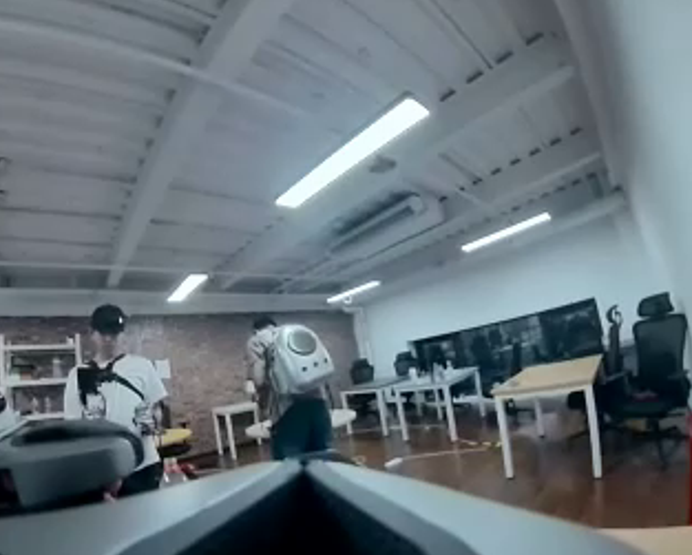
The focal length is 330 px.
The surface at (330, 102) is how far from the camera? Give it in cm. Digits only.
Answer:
223.8
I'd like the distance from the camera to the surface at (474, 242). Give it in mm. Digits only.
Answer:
4282
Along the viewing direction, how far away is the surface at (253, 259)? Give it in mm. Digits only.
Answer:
3856
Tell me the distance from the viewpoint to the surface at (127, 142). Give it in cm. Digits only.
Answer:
194.5
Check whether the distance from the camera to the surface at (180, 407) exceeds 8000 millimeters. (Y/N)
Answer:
N
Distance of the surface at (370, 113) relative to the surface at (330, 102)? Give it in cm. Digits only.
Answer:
36.8
